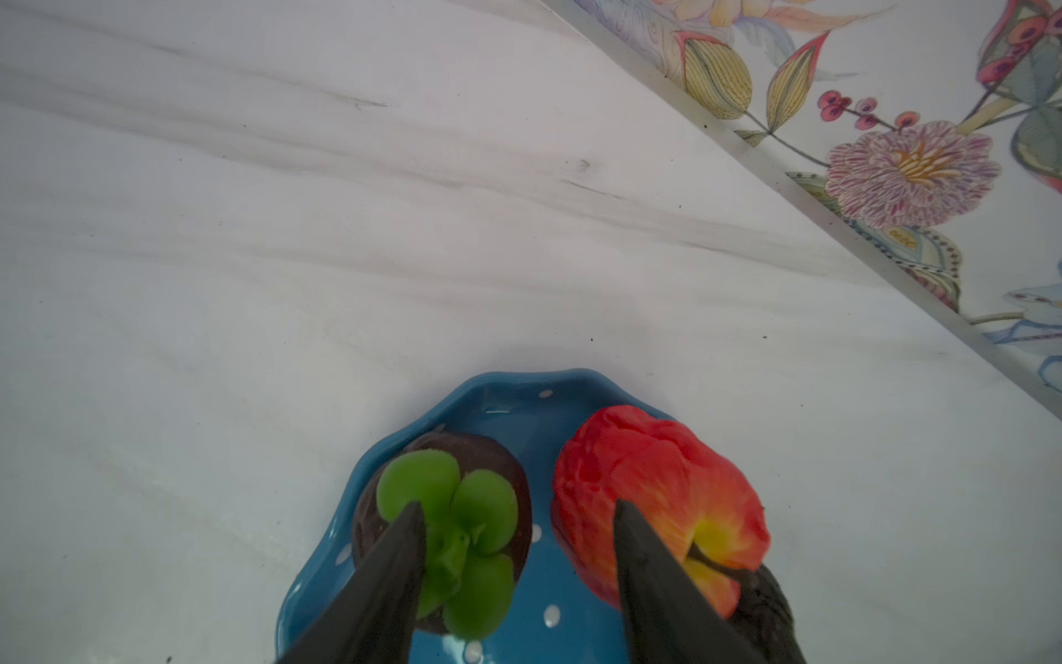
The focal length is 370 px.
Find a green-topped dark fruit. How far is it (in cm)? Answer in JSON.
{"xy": [476, 500], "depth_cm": 10.7}
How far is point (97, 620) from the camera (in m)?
0.130
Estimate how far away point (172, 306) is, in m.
0.154
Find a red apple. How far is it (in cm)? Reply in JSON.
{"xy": [661, 495], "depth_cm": 11.4}
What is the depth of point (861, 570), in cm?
21.7
